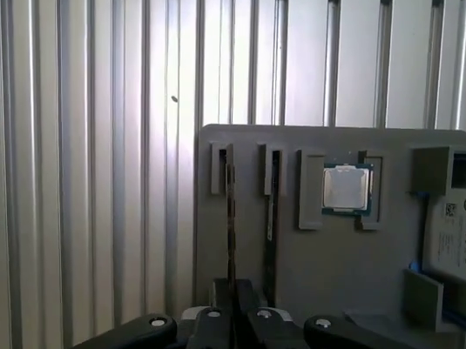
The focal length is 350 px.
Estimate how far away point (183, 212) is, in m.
0.262
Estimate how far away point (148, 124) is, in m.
0.256
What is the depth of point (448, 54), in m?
0.258
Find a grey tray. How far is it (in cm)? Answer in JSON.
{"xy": [310, 279], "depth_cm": 26.2}
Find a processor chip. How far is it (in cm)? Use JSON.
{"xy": [347, 189], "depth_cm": 24.8}
